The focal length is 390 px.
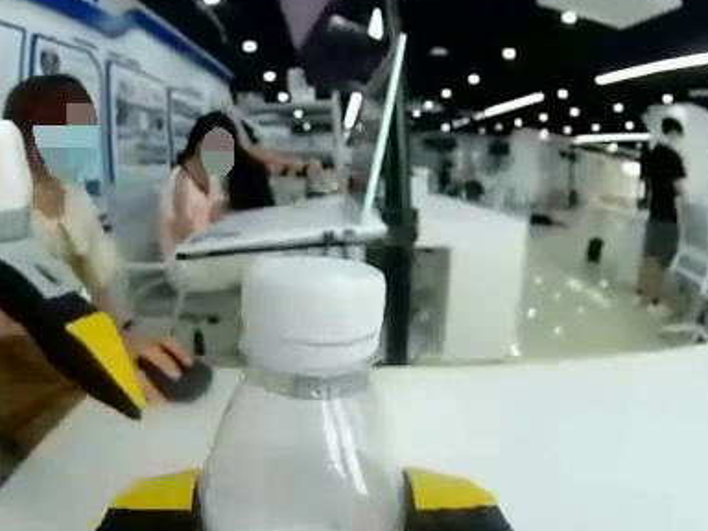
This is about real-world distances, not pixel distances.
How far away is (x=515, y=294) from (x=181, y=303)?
153.1cm

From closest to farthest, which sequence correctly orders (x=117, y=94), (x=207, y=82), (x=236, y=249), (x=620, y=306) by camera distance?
1. (x=236, y=249)
2. (x=117, y=94)
3. (x=620, y=306)
4. (x=207, y=82)

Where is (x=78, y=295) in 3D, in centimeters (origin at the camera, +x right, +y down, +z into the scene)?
(-12.2, 1.1, 14.3)

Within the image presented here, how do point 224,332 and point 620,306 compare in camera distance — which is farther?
point 620,306

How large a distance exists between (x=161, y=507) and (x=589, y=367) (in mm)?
485

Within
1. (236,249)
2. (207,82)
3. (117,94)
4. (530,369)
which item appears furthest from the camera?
(207,82)

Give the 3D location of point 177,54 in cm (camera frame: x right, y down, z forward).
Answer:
(-156.4, -204.9, 303.9)

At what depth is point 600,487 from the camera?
0.224 meters

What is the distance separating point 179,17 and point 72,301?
3.856 meters

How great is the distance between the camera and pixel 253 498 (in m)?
0.075

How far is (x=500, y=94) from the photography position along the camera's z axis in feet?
14.382

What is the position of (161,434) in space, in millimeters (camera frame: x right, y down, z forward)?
(-168, 148, 292)

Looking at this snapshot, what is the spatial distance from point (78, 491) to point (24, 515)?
2.05 inches

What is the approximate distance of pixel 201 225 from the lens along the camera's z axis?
61.47 inches

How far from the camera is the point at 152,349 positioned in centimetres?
35.4

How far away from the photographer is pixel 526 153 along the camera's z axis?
4.586m

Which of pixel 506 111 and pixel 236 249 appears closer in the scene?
pixel 236 249

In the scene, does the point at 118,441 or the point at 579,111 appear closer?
the point at 118,441

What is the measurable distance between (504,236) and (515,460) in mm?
1636

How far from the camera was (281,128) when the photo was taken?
4562mm

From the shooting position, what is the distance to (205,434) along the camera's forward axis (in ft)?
0.981

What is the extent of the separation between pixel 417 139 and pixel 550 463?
4683 mm

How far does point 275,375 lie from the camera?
0.081 m
